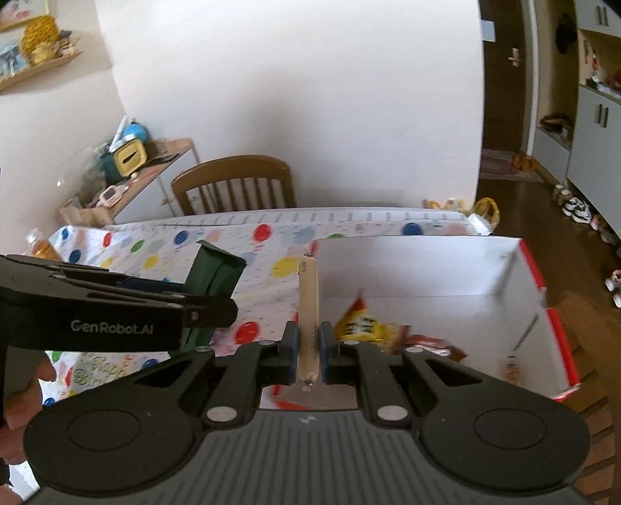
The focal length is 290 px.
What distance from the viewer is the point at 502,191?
1851 mm

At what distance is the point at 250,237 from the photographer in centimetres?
57.5

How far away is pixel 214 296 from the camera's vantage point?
164 millimetres

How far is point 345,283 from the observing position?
40.1cm

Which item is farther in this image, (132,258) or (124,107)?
(124,107)

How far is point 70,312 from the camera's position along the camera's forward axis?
7.1 centimetres

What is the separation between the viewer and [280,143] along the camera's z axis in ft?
3.82

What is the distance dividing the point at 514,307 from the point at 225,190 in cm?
93.7

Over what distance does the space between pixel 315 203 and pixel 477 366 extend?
1.13 meters

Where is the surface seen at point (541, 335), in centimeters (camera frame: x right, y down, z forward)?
(24.8, 8.0, 22.6)

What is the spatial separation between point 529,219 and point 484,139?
1.14 meters

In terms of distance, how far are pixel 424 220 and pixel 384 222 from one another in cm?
7.7

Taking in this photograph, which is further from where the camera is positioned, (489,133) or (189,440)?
(489,133)

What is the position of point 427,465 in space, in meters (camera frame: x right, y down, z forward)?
(0.021, 0.037, 0.039)

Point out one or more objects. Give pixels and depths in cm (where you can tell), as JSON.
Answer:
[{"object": "pale sausage stick", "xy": [309, 311], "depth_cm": 15.0}, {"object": "yellow packet", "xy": [361, 324], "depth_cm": 29.6}, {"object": "bottle", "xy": [41, 245]}, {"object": "wooden chair", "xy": [233, 183], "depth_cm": 96.8}]

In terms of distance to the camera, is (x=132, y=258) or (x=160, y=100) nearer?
(x=132, y=258)

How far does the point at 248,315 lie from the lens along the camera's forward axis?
0.43 m

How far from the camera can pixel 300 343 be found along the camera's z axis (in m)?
0.14
